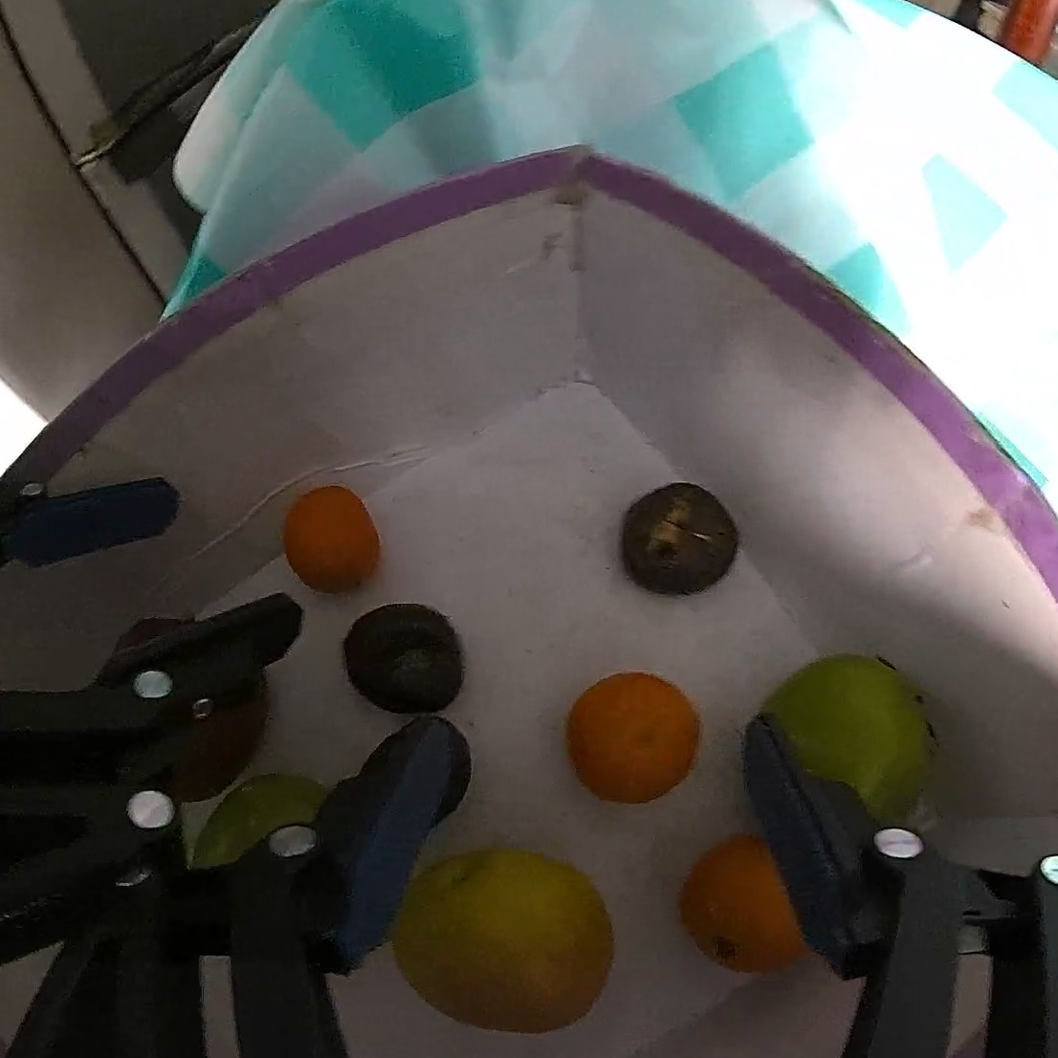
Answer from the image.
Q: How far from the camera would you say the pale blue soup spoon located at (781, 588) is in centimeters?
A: no pale blue soup spoon visible
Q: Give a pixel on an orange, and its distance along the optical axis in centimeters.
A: (634, 736), 16.6 cm
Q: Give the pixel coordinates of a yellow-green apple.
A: (507, 941)
